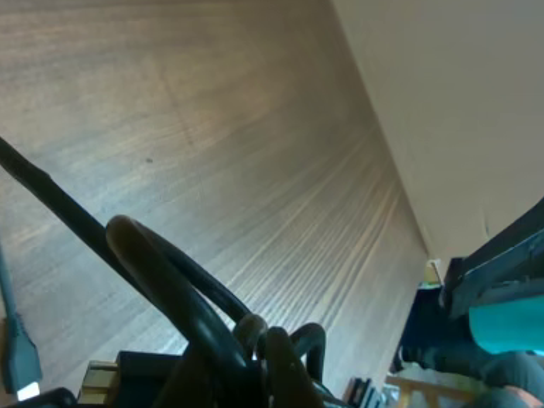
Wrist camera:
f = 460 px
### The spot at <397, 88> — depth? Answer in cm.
The depth is 79.6 centimetres.

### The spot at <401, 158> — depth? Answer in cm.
The depth is 85.1 centimetres.

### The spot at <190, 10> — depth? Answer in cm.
The depth is 46.1 centimetres.

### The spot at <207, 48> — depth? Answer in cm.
The depth is 47.3 centimetres.

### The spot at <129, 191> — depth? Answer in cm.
The depth is 35.6 centimetres.

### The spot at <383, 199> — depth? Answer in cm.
The depth is 77.6 centimetres.

